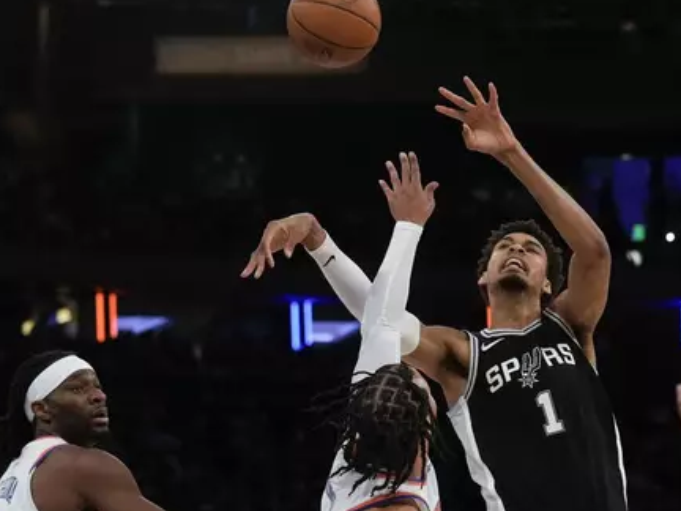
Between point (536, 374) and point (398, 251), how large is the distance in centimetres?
57

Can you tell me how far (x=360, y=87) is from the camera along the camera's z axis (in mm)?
30530

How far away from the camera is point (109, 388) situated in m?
25.9

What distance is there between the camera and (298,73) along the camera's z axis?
99.4 feet

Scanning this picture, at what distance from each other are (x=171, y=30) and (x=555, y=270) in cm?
2084

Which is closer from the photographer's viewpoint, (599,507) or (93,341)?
(599,507)

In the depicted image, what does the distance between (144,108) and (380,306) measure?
23.6 m

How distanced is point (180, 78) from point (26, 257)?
4.42m

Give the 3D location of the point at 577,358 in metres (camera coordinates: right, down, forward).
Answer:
(0.74, 0.32, 8.85)

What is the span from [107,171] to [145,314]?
1616 millimetres

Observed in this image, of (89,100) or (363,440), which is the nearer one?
(363,440)

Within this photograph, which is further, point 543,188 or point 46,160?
point 46,160

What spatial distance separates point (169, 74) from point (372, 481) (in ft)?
75.9

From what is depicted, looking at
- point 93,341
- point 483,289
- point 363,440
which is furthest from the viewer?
point 93,341

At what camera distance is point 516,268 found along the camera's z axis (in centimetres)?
907

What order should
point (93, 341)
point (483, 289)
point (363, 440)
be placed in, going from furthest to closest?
point (93, 341) > point (483, 289) > point (363, 440)

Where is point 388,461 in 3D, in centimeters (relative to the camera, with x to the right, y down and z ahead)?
(13, 55, 759)

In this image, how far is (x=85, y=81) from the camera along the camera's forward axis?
99.7ft

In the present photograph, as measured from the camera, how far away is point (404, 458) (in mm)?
7612

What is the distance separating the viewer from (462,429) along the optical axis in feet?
28.9

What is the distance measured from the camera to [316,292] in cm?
2720

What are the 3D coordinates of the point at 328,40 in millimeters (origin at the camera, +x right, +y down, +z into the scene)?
(-46, -832, 10954)

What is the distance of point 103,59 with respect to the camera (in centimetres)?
3028
